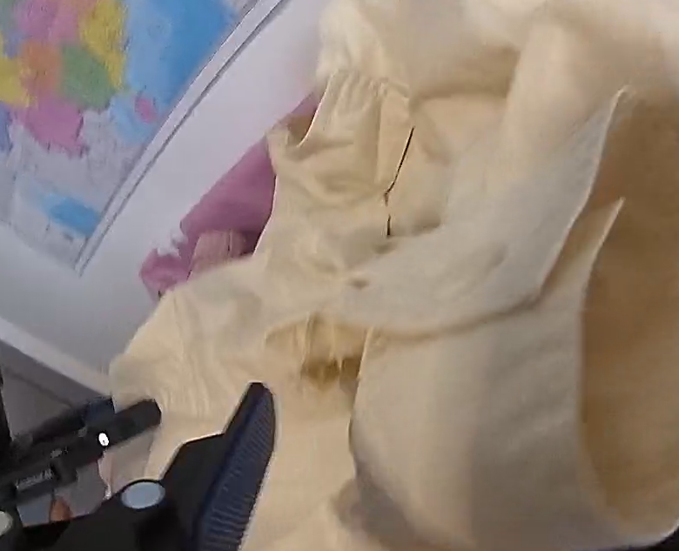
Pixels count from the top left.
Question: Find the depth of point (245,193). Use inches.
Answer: Approx. 19.7 in

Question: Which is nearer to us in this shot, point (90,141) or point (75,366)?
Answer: Point (90,141)

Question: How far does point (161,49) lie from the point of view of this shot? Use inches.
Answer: Approx. 15.6 in

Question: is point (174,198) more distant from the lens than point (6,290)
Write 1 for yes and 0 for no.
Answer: 0

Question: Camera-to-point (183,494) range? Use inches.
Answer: Approx. 3.2 in

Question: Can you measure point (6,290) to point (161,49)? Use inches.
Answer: Approx. 37.1 in

